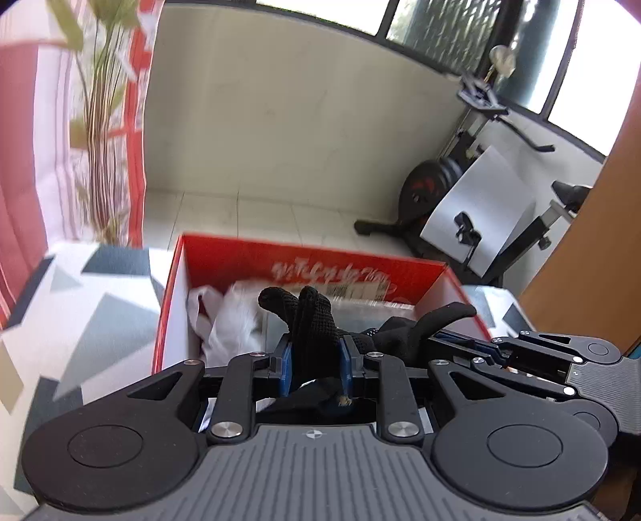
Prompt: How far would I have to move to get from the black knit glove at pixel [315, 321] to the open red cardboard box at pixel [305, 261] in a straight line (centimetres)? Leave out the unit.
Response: 17.1

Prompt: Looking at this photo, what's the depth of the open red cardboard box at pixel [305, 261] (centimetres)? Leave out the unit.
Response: 30.8

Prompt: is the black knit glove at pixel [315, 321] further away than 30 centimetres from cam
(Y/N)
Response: N

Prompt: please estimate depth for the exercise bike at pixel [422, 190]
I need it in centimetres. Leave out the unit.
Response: 148.7

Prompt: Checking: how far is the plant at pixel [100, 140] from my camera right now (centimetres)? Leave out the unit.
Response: 41.3

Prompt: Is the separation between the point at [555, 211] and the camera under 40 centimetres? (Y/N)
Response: N

